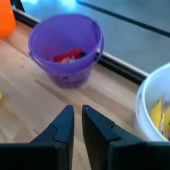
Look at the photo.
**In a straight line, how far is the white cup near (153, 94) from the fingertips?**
Approx. 22 cm

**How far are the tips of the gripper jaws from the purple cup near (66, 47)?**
Approx. 31 cm

